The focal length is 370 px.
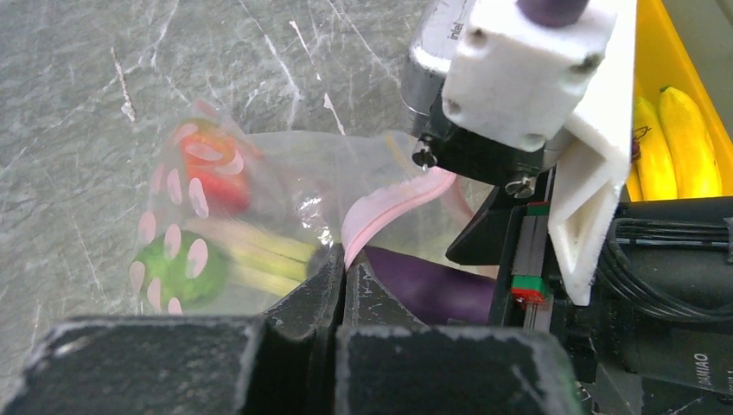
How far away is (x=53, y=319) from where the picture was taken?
38.6 cm

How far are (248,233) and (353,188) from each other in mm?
127

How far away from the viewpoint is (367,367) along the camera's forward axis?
32mm

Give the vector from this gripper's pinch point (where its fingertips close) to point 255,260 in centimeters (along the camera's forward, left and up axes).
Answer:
(22.3, 10.4, -3.3)

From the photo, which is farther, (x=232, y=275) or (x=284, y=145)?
(x=284, y=145)

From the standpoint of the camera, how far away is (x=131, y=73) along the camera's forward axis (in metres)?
0.45

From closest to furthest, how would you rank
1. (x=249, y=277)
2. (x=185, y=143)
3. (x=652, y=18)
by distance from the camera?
(x=249, y=277)
(x=185, y=143)
(x=652, y=18)

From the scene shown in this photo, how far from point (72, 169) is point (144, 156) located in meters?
0.08

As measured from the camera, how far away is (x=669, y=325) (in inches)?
4.15

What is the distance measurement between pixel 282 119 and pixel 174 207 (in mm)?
159

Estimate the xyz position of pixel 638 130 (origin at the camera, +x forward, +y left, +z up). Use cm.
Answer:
(43.2, -32.0, 9.3)

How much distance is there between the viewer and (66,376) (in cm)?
3.1

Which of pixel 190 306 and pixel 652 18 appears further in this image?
pixel 652 18

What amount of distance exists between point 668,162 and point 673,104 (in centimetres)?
6.8

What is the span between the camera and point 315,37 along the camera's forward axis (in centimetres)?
47.9

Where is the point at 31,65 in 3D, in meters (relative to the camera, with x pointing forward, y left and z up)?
(0.443, 0.401, 0.174)

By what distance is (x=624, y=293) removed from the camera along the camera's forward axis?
0.356 feet

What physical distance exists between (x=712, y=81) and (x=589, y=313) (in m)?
0.53

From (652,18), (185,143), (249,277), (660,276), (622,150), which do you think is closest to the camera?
(622,150)

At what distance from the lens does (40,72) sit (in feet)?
1.45

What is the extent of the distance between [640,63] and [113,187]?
674 mm

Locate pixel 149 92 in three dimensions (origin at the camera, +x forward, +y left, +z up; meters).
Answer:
(0.447, 0.260, 0.142)

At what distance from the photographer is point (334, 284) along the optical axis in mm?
102

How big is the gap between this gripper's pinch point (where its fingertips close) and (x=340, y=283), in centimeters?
4.6

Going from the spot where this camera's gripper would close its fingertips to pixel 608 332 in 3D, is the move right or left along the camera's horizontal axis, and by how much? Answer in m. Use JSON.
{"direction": "right", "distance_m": 0.083}

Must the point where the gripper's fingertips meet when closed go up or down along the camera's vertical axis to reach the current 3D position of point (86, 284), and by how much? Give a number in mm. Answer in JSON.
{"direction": "down", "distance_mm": 62}

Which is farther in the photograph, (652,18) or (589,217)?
(652,18)
